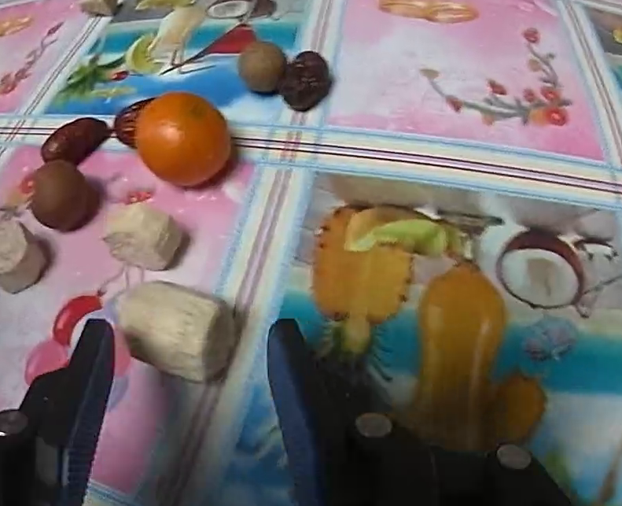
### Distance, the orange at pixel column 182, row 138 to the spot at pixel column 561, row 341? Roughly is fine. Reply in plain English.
Straight-line distance, the orange at pixel column 182, row 138 to the spot at pixel column 561, row 341: 14 cm.

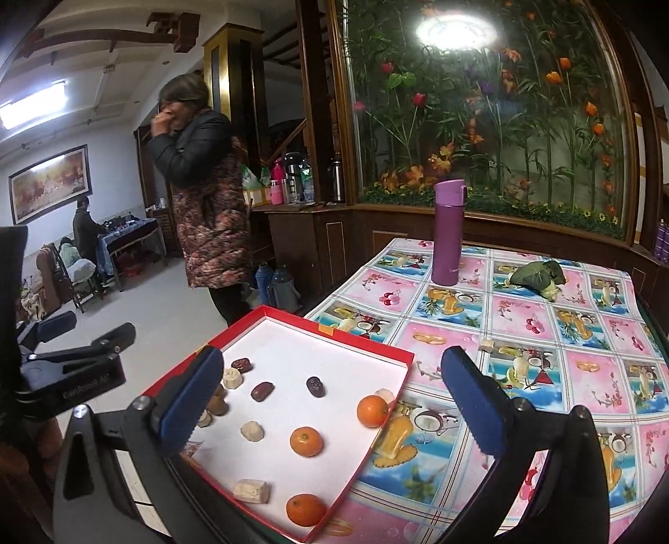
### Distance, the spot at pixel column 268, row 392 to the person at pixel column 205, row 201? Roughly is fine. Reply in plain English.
Straight-line distance, the spot at pixel column 268, row 392 to the person at pixel column 205, row 201: 84 cm.

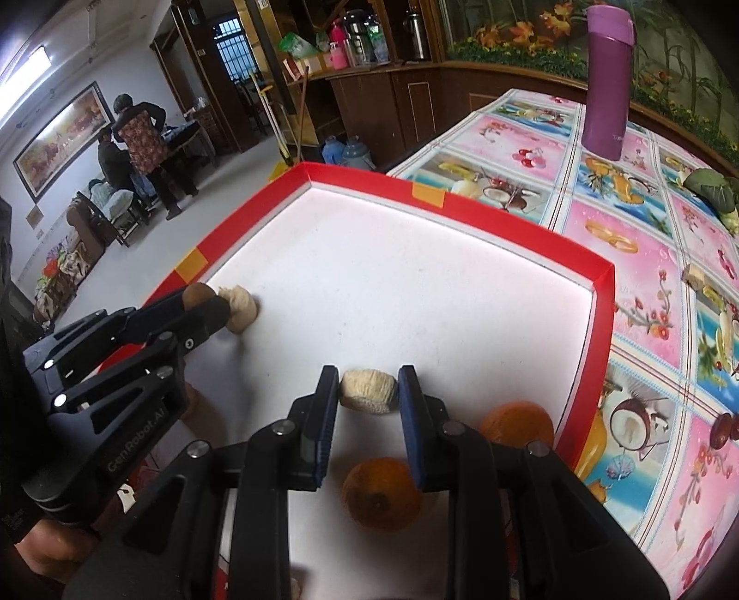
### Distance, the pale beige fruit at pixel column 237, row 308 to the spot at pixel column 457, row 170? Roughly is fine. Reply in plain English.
Straight-line distance, the pale beige fruit at pixel column 237, row 308 to the spot at pixel column 457, row 170: 23 cm.

